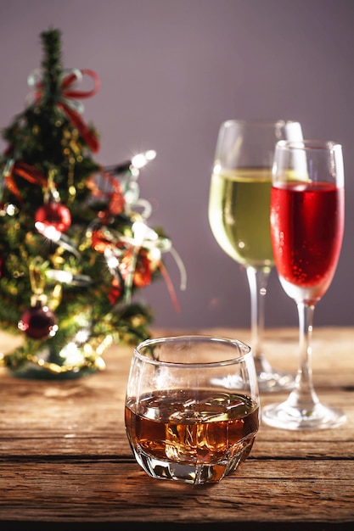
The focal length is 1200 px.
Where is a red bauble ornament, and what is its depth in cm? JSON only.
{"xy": [38, 321], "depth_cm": 93.8}
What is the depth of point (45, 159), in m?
0.98
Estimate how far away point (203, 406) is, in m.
0.76
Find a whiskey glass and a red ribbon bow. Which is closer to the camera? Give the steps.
Whiskey glass: at (191, 407), depth ≈ 76.2 cm
Red ribbon bow: at (69, 104), depth ≈ 98.5 cm
Depths: 76.2 < 98.5
Answer: whiskey glass
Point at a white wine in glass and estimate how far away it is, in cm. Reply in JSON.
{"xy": [250, 216], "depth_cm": 98.9}
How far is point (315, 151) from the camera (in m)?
0.85
